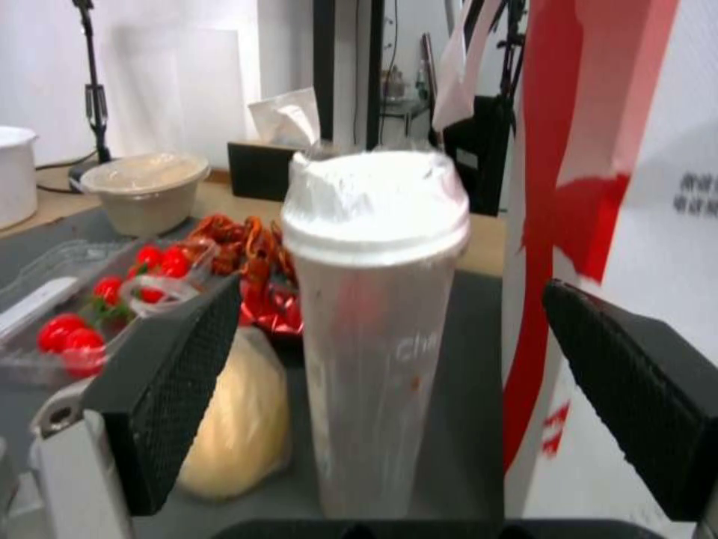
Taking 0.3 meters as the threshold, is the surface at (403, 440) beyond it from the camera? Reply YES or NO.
NO
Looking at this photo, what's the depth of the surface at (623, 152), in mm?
130 millimeters
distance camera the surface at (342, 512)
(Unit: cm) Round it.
21 centimeters
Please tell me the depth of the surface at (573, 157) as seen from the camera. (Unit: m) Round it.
0.16 meters
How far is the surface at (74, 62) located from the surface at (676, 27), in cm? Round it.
117 centimeters
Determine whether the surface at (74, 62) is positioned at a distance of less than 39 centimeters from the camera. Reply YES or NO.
NO
